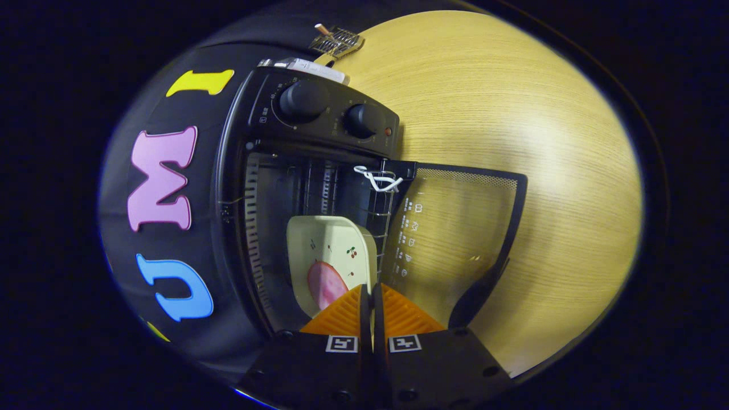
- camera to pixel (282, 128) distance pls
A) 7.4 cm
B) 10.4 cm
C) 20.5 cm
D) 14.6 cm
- B
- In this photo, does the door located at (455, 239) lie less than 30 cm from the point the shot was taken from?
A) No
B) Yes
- B
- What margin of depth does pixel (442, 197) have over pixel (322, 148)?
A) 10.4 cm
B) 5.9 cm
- B
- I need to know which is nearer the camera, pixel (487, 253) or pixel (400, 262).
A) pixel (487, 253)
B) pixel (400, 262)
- A
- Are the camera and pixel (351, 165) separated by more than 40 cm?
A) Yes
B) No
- B
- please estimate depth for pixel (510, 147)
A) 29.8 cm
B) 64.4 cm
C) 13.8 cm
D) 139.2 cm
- C
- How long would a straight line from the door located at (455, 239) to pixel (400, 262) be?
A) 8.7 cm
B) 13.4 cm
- A
